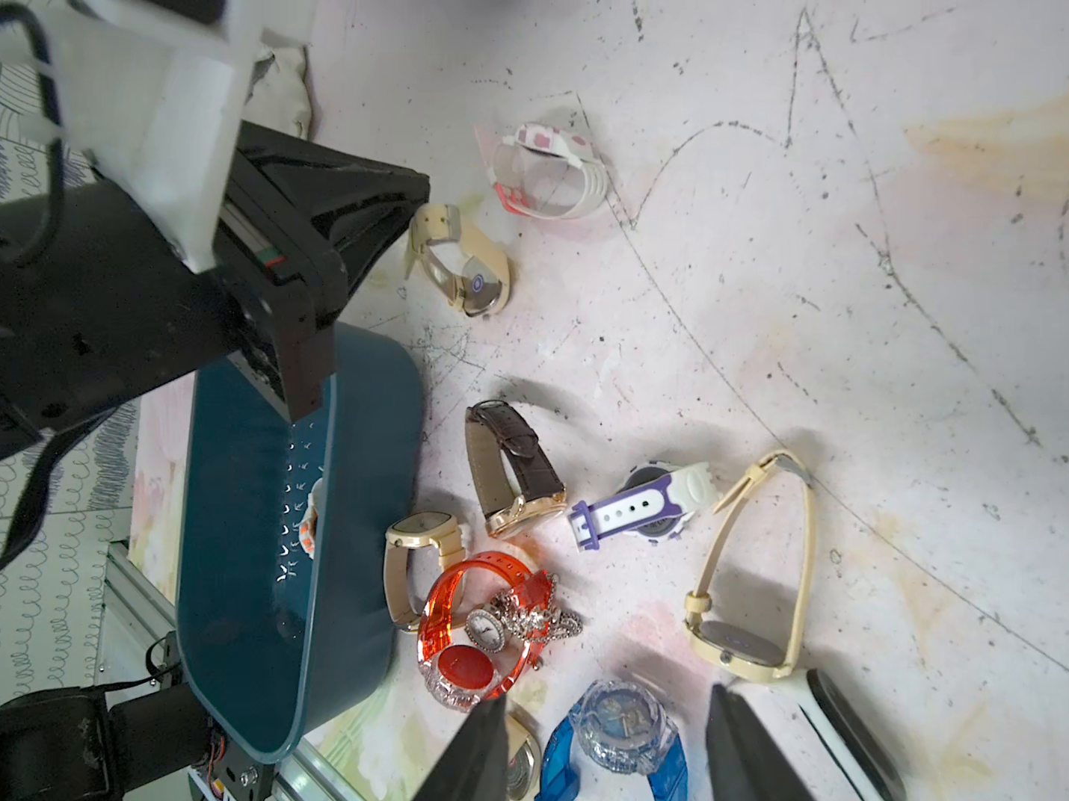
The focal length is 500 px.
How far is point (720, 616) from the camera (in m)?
0.21
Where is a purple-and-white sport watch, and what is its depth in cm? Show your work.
Position in the image: (666, 493)
Opposite edges: (573, 529), (711, 481)
Apparent size = √((711 - 573)² + (529 - 481)²) = 146 px
Real size ≈ 5.8 cm
Distance from the camera = focal length · real size / apparent size = 500 · 5.8 / 146 = 19.9 cm
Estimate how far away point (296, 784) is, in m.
0.38
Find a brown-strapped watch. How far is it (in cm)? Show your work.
Position in the image: (497, 431)
Opposite edges: (495, 400), (530, 525)
Apparent size = √((530 - 495)² + (525 - 400)²) = 130 px
Real size ≈ 6.3 cm
Distance from the camera = focal length · real size / apparent size = 500 · 6.3 / 130 = 24.2 cm
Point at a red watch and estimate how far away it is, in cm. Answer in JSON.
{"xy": [457, 667], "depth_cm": 25.8}
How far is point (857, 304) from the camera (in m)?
0.19
